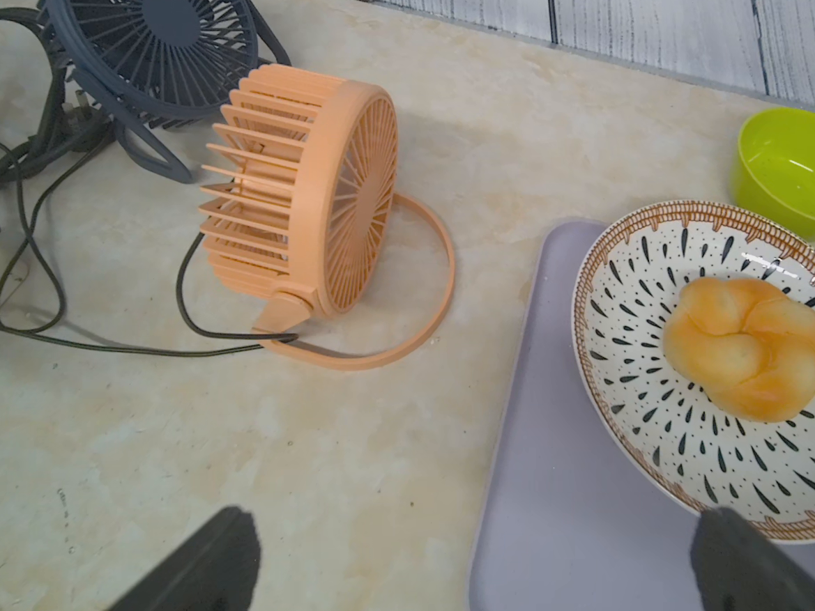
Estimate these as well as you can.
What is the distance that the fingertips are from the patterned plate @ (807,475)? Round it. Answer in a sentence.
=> That's about 26 cm.
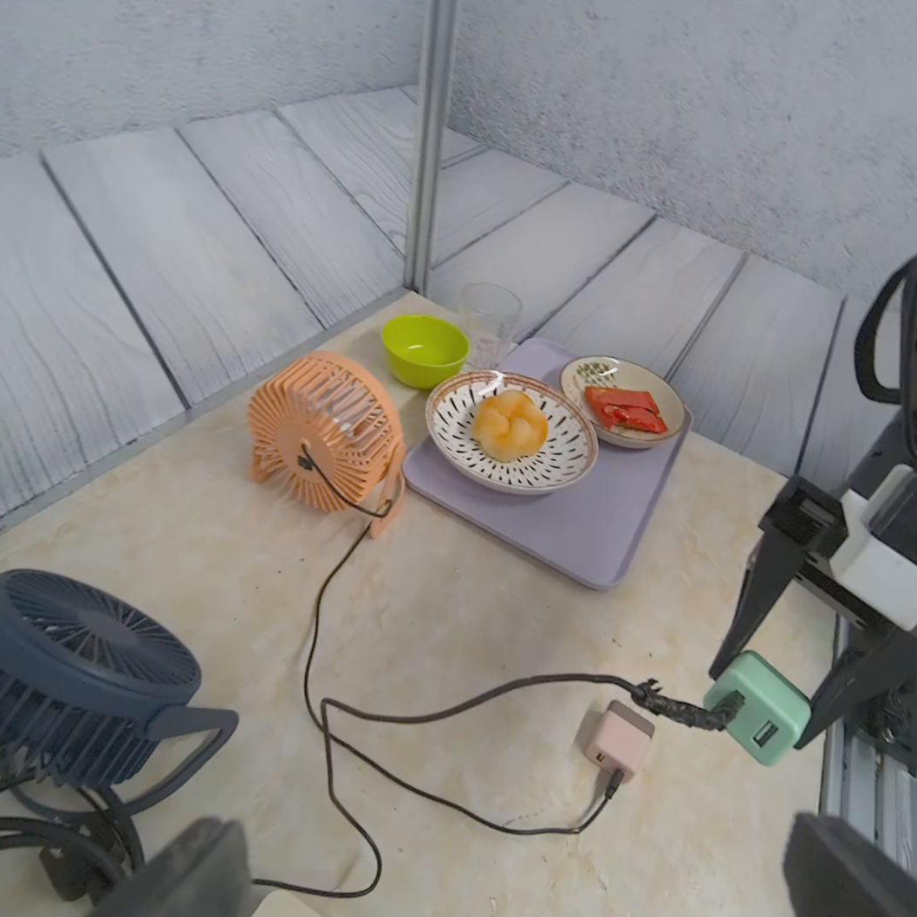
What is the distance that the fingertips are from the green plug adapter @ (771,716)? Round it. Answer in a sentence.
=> That's about 21 cm.
